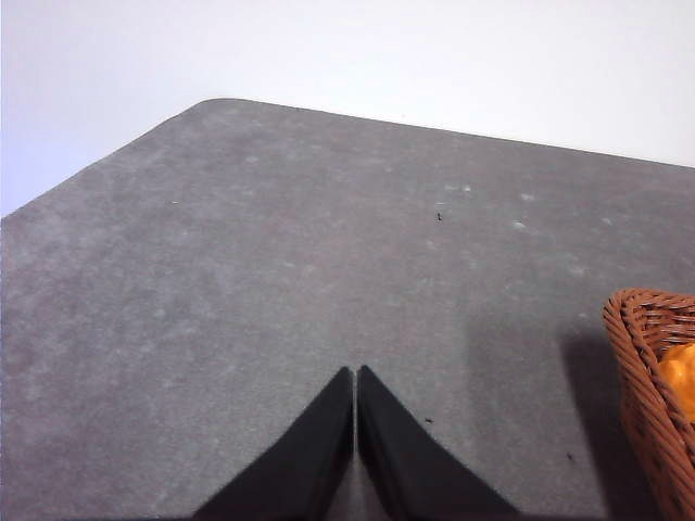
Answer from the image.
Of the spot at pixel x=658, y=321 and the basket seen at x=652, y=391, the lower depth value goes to the basket seen at x=652, y=391.
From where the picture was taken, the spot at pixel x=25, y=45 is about 28.8 inches away.
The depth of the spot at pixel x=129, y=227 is 16.1 inches.
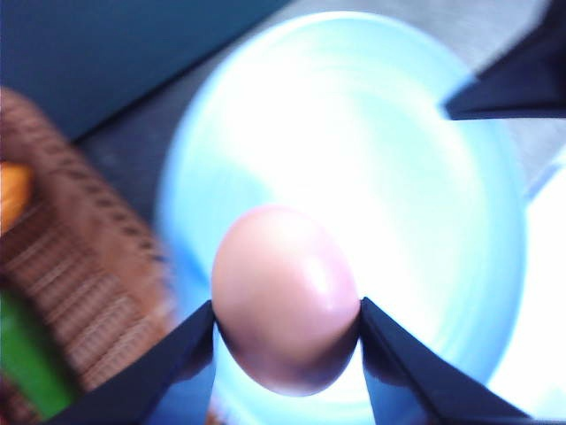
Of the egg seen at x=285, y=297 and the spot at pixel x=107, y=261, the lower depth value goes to the egg seen at x=285, y=297.
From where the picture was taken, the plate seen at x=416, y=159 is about 9.1 inches away.
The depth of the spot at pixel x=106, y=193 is 9.2 inches.
